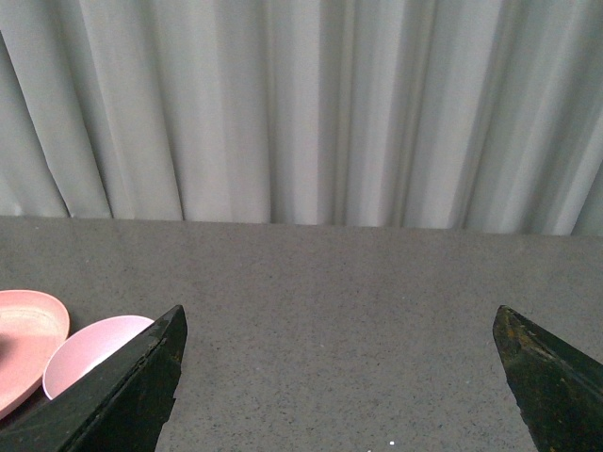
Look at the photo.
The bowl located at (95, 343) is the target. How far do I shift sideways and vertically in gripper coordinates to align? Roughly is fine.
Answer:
25cm to the left / 26cm down
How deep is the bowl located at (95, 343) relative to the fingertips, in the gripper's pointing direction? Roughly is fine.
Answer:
24cm
